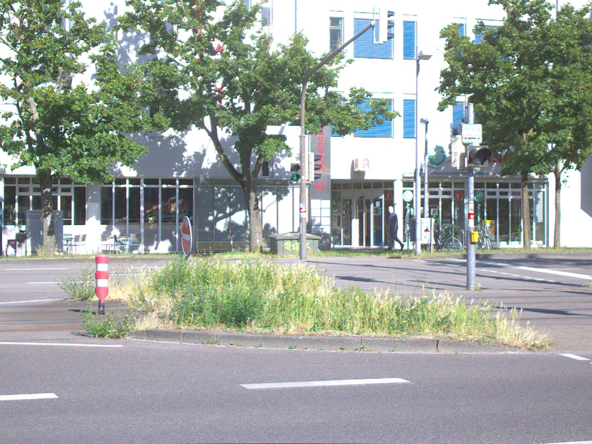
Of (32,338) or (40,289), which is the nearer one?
(32,338)

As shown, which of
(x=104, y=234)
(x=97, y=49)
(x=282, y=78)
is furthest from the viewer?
(x=104, y=234)

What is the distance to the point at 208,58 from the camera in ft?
165

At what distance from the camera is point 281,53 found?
43551 mm

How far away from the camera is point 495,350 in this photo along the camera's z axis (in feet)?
42.4

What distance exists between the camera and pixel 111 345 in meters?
13.4

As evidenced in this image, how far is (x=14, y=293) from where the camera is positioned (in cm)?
2206

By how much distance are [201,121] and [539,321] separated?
28.6 m

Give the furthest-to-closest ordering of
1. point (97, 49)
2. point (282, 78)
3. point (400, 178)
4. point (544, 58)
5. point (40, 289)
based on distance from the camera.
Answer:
1. point (400, 178)
2. point (282, 78)
3. point (544, 58)
4. point (97, 49)
5. point (40, 289)

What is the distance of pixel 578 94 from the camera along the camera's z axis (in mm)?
39880

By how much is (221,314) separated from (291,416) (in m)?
5.02

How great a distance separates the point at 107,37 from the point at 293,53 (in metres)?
7.71

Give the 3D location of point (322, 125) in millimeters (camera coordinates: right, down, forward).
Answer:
(890, -3232, 42788)

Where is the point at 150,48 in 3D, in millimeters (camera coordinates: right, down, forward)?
(-5708, -6777, 49667)

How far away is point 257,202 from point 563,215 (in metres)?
16.4

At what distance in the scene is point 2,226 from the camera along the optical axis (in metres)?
48.3

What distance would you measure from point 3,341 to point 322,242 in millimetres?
31326

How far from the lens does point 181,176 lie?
50.1m

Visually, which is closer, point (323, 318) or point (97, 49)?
point (323, 318)

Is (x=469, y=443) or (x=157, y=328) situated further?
(x=157, y=328)

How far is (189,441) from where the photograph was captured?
817 cm

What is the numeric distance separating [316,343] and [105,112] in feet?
80.8

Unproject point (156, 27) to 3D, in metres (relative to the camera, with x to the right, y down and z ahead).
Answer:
(-5.01, -6.94, 45.45)
